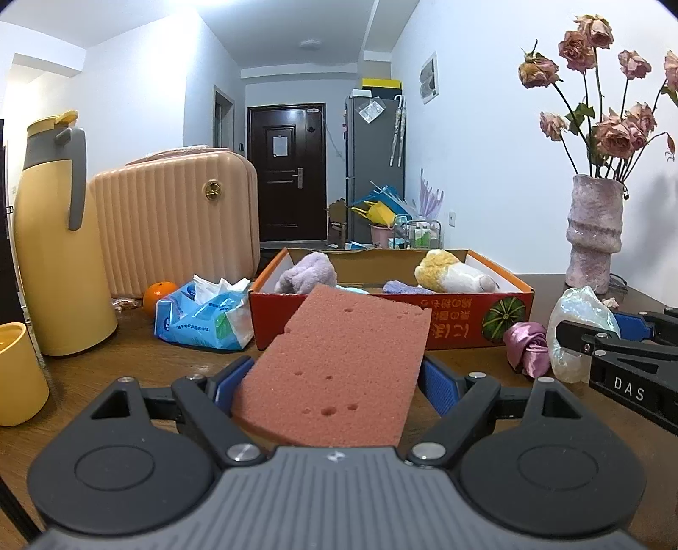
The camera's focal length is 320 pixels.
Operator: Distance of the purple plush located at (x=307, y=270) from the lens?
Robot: Roughly 33 centimetres.
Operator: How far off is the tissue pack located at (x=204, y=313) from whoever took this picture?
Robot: Roughly 34 centimetres.
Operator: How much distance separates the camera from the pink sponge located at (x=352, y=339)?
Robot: Roughly 14 centimetres.
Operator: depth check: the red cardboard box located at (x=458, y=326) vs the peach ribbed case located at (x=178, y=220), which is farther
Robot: The peach ribbed case.
